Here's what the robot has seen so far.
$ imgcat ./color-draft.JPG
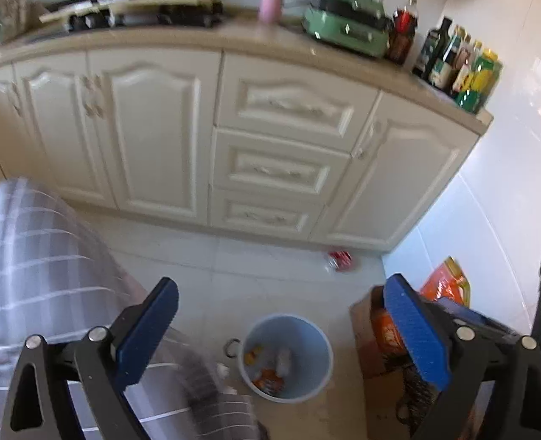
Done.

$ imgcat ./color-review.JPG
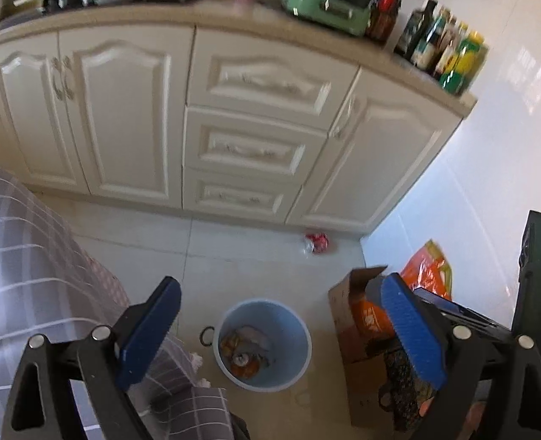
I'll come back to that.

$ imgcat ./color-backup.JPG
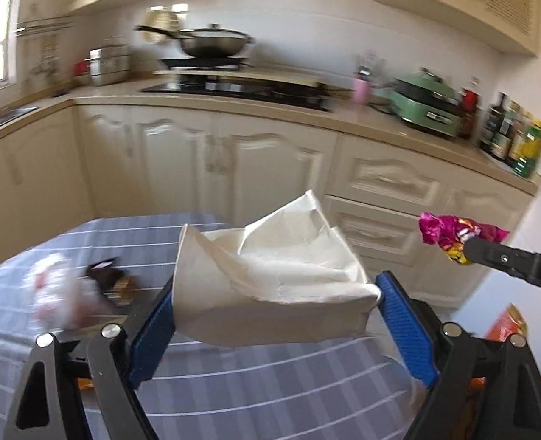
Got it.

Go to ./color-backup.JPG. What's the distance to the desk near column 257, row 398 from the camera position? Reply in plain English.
Maybe 8 in.
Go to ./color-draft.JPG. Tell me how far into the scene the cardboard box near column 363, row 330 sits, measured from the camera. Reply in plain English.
33 in or so.
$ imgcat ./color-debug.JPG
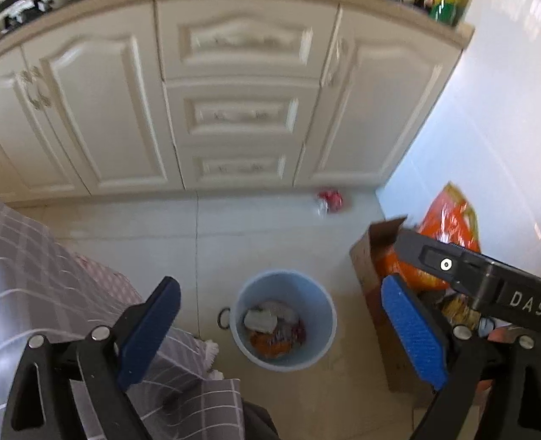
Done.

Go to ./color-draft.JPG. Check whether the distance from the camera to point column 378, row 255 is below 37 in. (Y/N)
N
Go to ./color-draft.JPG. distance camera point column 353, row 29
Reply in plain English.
Close to 21 in.
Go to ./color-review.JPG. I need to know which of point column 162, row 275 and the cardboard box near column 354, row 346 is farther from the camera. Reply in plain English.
It's point column 162, row 275.
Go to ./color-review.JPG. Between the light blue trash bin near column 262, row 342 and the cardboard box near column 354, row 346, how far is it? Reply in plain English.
I get 12 in.
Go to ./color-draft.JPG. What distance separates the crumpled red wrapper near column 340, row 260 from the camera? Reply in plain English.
43 in.
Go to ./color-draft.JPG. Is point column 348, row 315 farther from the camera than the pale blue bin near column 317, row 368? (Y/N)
Y
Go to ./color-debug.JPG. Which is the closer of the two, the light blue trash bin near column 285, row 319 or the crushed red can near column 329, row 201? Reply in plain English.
The light blue trash bin is closer to the camera.
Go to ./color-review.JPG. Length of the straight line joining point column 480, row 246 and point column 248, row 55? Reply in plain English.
The distance is about 32 in.
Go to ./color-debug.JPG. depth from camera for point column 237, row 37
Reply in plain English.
19 in from the camera.
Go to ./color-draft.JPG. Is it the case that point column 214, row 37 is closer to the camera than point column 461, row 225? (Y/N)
Y
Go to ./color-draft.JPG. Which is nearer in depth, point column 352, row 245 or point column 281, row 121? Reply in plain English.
Point column 281, row 121 is closest.
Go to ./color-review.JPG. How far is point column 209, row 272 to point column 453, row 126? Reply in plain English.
39 in or so.
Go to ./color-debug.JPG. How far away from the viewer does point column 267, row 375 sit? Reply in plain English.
Roughly 28 in.
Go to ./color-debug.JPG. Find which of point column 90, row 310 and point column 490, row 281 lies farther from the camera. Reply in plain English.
Point column 90, row 310 is the more distant one.
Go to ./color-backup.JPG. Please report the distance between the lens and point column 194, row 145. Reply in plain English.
Its depth is about 35 in.
